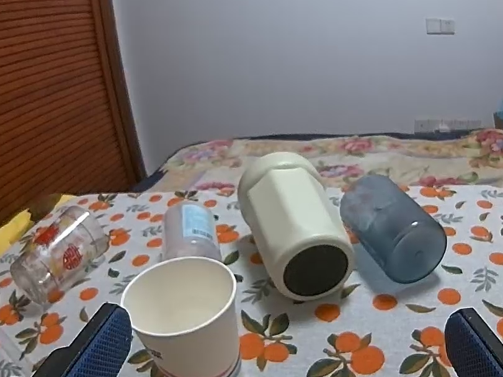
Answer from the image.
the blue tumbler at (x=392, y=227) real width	6.1 centimetres
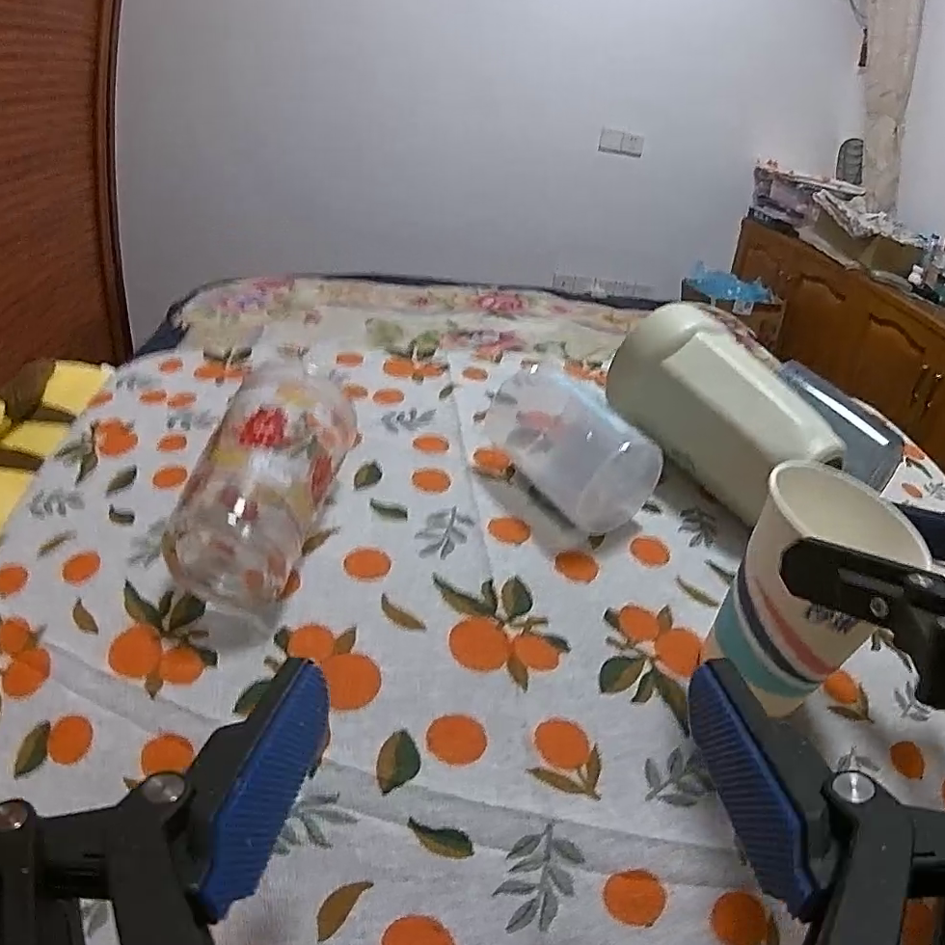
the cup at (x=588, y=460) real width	5.3 centimetres
